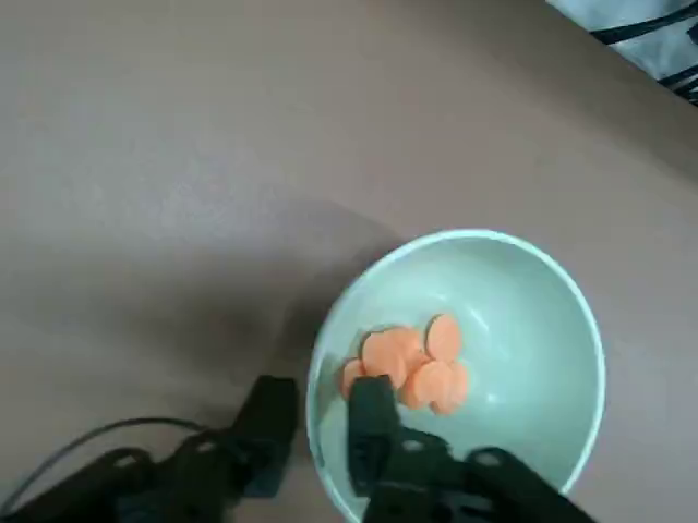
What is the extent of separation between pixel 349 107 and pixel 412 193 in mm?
50

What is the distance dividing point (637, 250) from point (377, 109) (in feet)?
0.559

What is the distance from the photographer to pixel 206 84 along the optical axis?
0.585ft

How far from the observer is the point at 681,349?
25.0 centimetres

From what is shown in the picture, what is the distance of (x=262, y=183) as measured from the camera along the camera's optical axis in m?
0.185

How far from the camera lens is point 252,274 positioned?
0.184 meters

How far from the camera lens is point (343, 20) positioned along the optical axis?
0.193 m

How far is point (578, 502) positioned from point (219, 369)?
0.683 ft

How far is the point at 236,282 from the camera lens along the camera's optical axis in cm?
18.3

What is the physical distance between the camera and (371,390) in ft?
0.431

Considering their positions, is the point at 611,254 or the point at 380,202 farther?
the point at 611,254

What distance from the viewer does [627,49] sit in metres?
0.238

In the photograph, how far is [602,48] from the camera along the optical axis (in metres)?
0.231

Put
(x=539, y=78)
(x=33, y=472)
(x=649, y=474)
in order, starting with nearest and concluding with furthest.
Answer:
(x=33, y=472), (x=539, y=78), (x=649, y=474)

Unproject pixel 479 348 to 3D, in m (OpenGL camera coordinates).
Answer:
(0.058, -0.038, -0.193)

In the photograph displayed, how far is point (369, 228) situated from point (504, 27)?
0.128 metres

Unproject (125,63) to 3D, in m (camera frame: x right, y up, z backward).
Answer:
(-0.092, 0.082, -0.170)

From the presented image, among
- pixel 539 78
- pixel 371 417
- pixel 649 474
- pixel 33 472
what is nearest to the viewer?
pixel 371 417

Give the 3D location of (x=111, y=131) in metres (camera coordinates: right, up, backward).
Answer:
(-0.097, 0.054, -0.169)

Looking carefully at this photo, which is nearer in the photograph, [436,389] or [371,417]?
[371,417]

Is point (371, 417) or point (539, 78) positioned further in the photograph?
point (539, 78)

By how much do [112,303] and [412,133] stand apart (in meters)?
0.153

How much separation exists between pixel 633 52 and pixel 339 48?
174 millimetres
